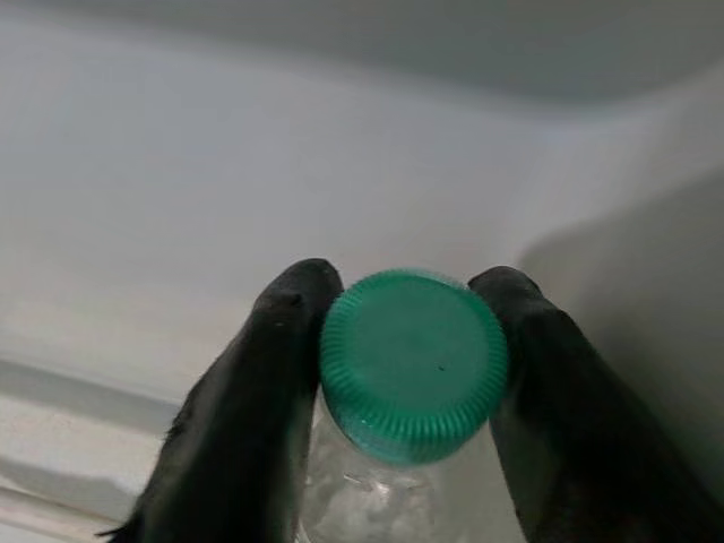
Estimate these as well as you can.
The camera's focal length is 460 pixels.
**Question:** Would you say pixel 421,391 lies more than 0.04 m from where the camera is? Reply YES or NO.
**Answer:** YES.

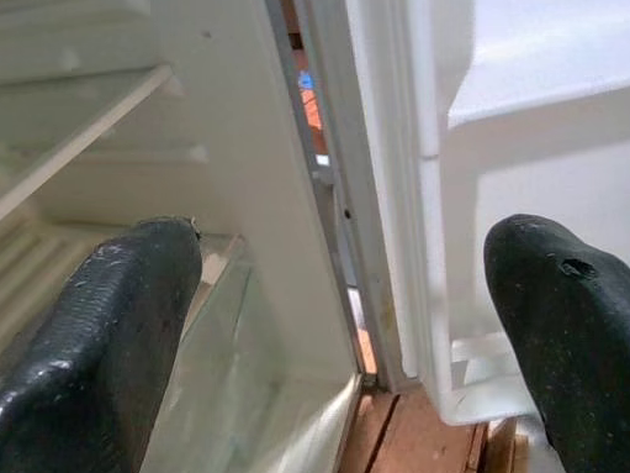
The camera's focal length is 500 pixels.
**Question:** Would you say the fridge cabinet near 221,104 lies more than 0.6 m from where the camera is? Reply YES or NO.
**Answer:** NO.

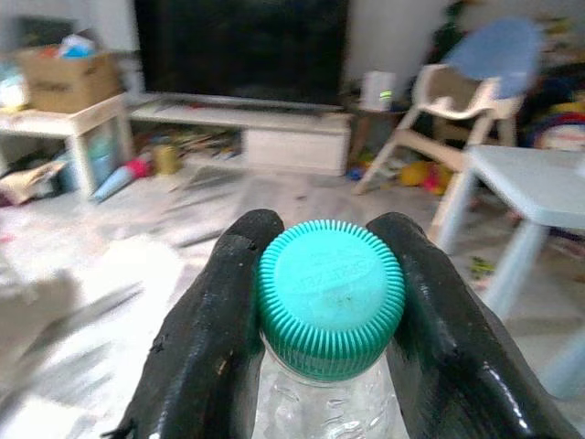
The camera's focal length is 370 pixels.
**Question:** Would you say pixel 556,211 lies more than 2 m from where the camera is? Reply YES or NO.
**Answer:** NO.

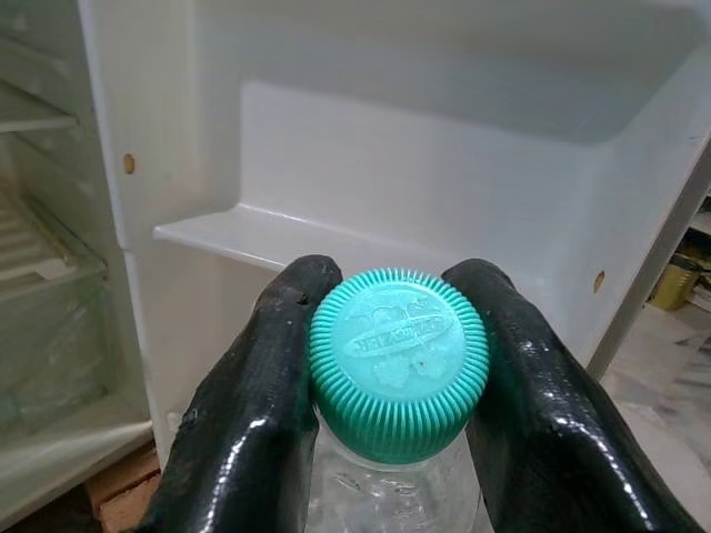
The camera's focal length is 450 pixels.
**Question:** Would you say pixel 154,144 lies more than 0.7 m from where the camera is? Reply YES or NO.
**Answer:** NO.

